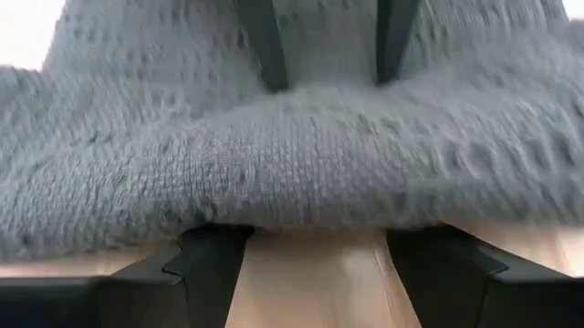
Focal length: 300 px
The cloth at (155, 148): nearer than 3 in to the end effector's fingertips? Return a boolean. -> true
